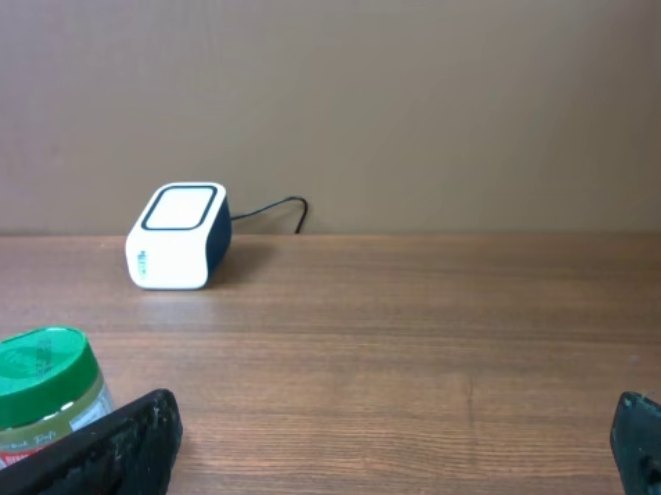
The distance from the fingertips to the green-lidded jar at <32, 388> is 26.0 centimetres.
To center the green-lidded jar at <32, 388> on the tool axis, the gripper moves 20.5 centimetres to the left and 10.4 centimetres down.
